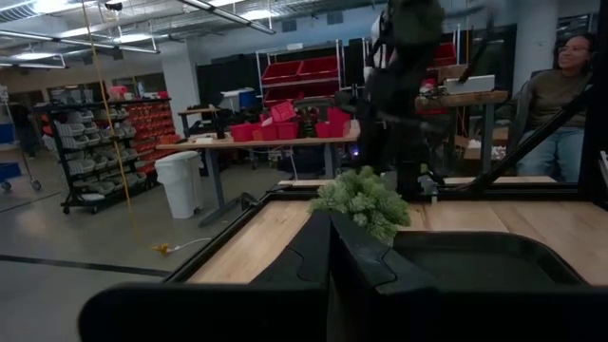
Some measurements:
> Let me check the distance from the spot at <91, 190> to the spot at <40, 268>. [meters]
1.31 m
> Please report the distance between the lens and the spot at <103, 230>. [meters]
2.82 m
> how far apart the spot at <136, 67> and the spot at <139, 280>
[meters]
4.14 m
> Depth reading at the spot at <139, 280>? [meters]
1.98 m
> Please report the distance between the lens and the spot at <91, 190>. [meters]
3.39 m
